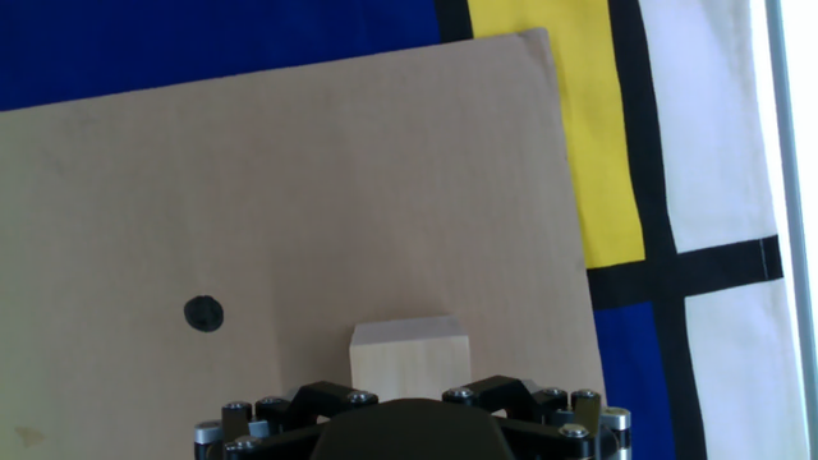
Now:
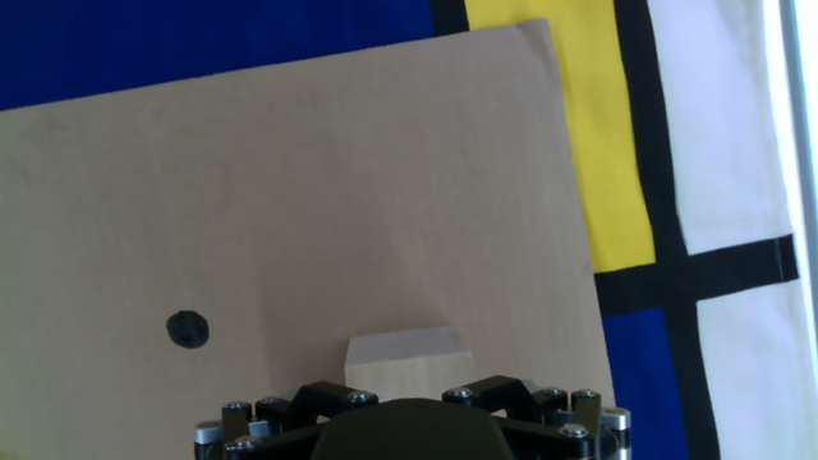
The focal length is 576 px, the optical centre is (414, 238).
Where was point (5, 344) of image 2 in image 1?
[31, 324]
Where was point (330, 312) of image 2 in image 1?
[337, 300]
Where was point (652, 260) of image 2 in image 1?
[642, 257]
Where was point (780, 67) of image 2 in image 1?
[767, 76]
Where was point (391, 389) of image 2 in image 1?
[392, 373]
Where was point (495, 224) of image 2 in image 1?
[494, 220]
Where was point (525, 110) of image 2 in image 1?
[524, 113]
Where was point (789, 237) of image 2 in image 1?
[774, 237]
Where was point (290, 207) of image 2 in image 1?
[302, 201]
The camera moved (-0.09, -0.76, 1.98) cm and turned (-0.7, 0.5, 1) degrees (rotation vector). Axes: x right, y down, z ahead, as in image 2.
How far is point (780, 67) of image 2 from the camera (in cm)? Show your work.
Same point in image 1: (767, 76)
Lens distortion: small
Without the rotation = (767, 76) rotated by (0.7, -0.5, -1) degrees = (758, 63)
Disparity in x = 758 - 780 = -22 px
Pixels from centre = 758 - 414 = 344 px
Depth = (focal length × move right - pixels from centre × move ahead) / disparity = (576 × (-0.09) - 344 × 1.98) / (-22) = (-51.84 - 681.12) / (-22) = -732.96 / (-22) = 33.3 cm
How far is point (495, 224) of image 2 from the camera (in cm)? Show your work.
Same point in image 1: (494, 220)
Lens distortion: small
Without the rotation = (494, 220) rotated by (0.7, -0.5, -1) degrees = (489, 212)
Disparity in y = 212 - 224 = -12 px
Pixels from centre = 212 - 238 = -26 px
Depth = (focal length × move down - pixels from centre × move ahead) / disparity = (576 × (-0.76) - (-26) × 1.98) / (-12) = (-437.76 - (-51.48)) / (-12) = -386.28 / (-12) = 32.2 cm
